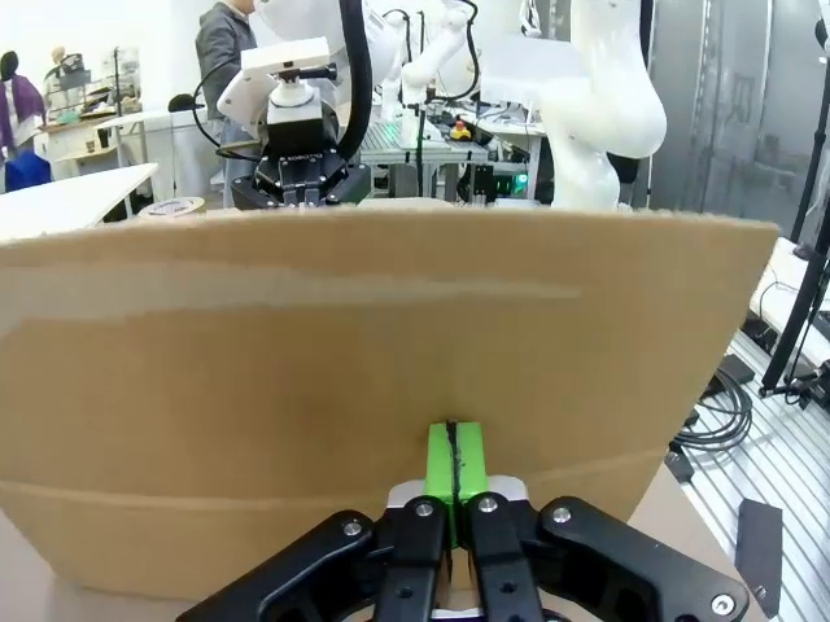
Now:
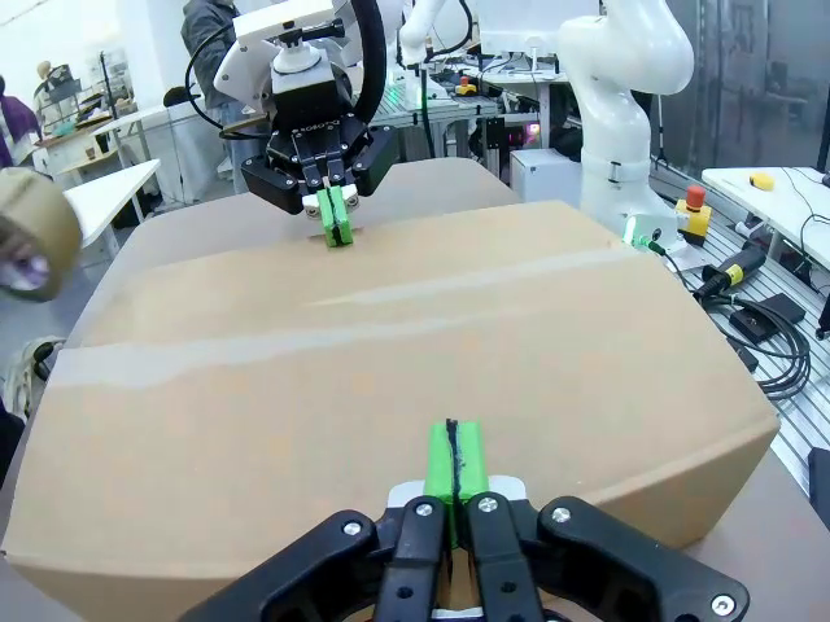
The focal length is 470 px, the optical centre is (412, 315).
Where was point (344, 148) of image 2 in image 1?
[322, 180]
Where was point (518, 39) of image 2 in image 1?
[516, 90]
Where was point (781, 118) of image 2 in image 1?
[769, 189]
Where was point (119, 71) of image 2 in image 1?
[130, 69]
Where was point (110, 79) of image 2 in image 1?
[120, 76]
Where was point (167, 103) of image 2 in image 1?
[172, 108]
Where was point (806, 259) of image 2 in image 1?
[767, 325]
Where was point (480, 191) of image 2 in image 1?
hidden
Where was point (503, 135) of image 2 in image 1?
[491, 182]
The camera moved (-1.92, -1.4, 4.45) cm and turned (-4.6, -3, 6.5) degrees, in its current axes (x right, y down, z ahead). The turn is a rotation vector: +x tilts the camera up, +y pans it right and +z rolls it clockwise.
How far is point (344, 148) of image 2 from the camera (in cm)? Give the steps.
In image 1: (322, 180)
Lens distortion: too large to triangulate
Depth by eye ≈ 33.8 cm
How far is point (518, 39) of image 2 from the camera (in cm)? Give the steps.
In image 1: (516, 90)
Lens distortion: too large to triangulate
Depth by eye ≈ 222.8 cm
